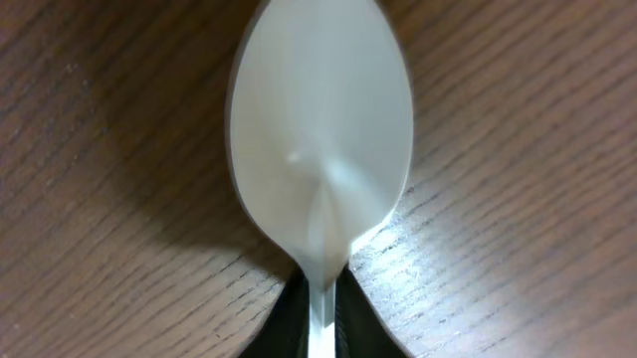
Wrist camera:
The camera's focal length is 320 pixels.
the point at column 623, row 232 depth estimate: 9.4 centimeters
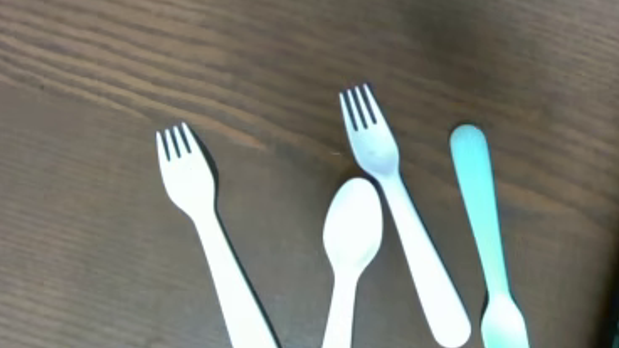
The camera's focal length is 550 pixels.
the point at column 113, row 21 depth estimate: 35.1 centimeters
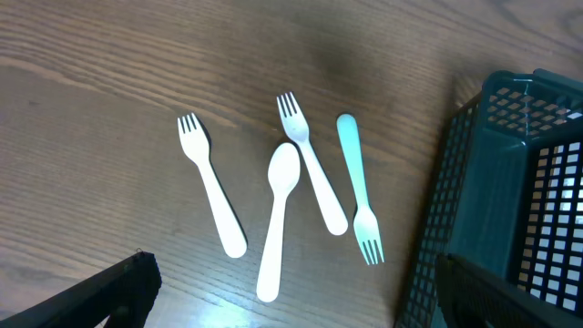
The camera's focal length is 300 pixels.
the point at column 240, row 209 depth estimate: 30.8 centimeters
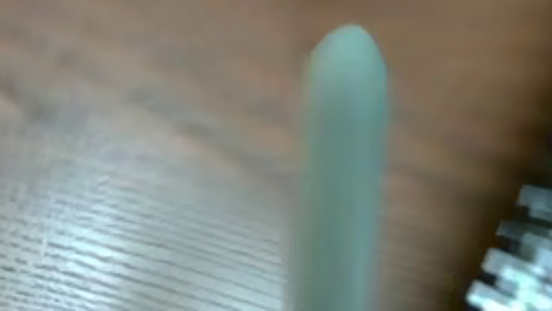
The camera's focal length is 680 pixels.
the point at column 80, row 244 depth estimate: 23.7 centimeters
